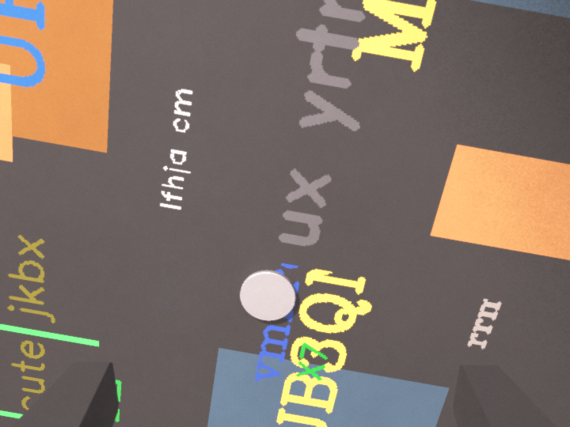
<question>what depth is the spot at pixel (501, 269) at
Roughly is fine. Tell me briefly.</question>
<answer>It's 19 cm away.</answer>
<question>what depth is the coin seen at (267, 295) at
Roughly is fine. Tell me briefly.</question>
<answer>It's 20 cm away.</answer>
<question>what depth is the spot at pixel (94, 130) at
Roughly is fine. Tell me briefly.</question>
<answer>It's 18 cm away.</answer>
